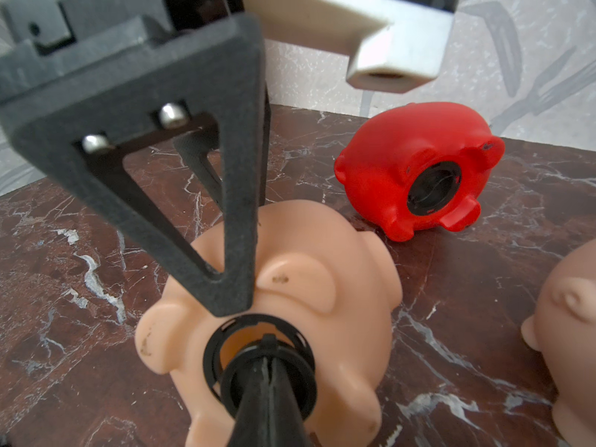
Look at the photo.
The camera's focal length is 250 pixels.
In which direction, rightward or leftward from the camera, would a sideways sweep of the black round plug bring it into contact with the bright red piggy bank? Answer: Rightward
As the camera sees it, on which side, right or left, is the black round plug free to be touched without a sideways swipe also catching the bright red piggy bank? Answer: Left
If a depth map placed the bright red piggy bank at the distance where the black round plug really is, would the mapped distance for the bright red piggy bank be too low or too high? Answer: Too low
